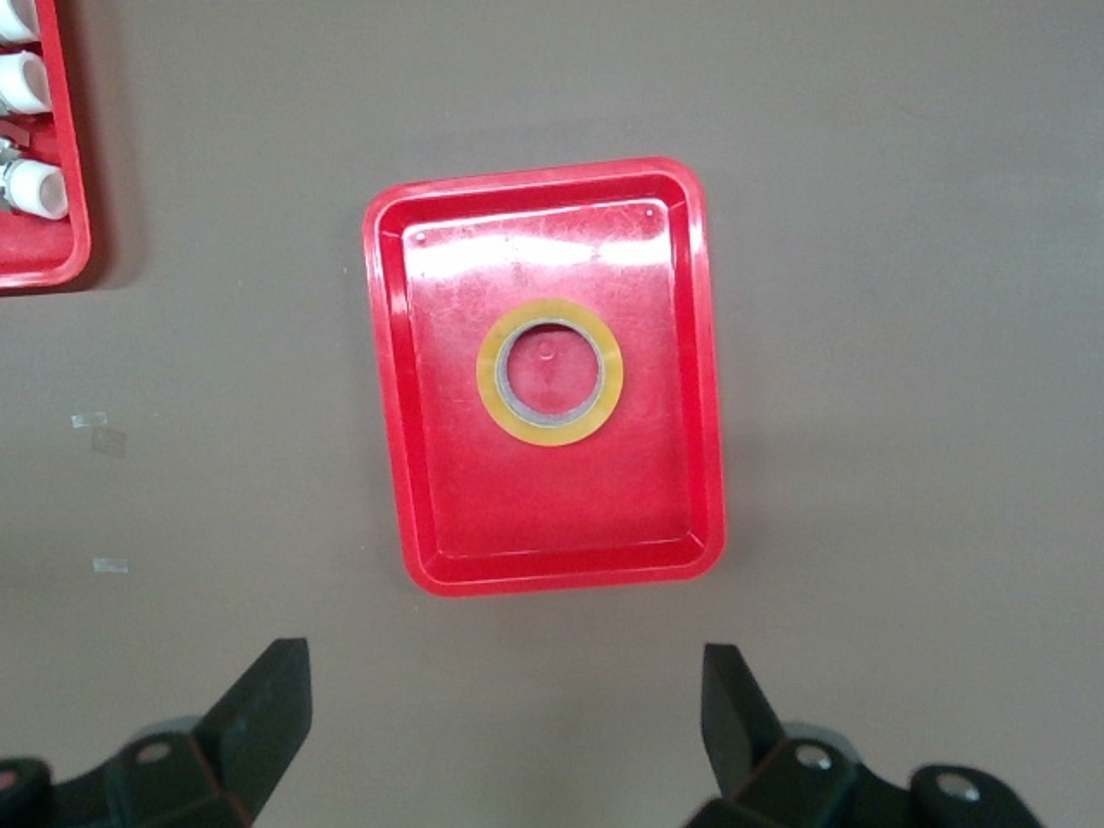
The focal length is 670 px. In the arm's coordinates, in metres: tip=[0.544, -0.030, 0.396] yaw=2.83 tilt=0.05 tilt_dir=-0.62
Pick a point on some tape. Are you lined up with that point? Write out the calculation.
Tape: pixel (535, 426)
Going straight down, the gripper lands at: (561, 439)
Offset right in the picture ≈ -0.019 m
Offset up in the picture ≈ 0.017 m
Picture right, in the arm's axes = (cos(yaw), sin(yaw)) = (cos(2.83), sin(2.83)) = (-0.952, 0.307)
Picture up, in the arm's axes = (-sin(yaw), cos(yaw)) = (-0.307, -0.952)
Move = offset right · picture right + offset up · picture up = -0.019 · (-0.952, 0.307) + 0.017 · (-0.307, -0.952) = (0.013, -0.022) m
Goal = tip + move = (0.544, -0.030) + (0.013, -0.022) = (0.557, -0.052) m
Length of the move = √(0.013² + (-0.022)²) = 0.026 m
Lined up (within 0.02 m)? 0.026 ≥ 0.02, so no
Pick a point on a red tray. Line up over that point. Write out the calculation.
Red tray: pixel (514, 504)
Going straight down, the gripper lands at: (561, 439)
Offset right in the picture ≈ -0.041 m
Offset up in the picture ≈ -0.056 m
Picture right, in the arm's axes = (cos(yaw), sin(yaw)) = (cos(2.83), sin(2.83)) = (-0.952, 0.307)
Picture up, in the arm's axes = (-sin(yaw), cos(yaw)) = (-0.307, -0.952)
Move = offset right · picture right + offset up · picture up = -0.041 · (-0.952, 0.307) + (-0.056) · (-0.307, -0.952) = (0.056, 0.041) m
Goal = tip + move = (0.544, -0.030) + (0.056, 0.041) = (0.600, 0.011) m
Length of the move = √(0.056² + 0.041²) = 0.069 m
Lined up already (within 0.02 m)? 0.069 ≥ 0.02, so no
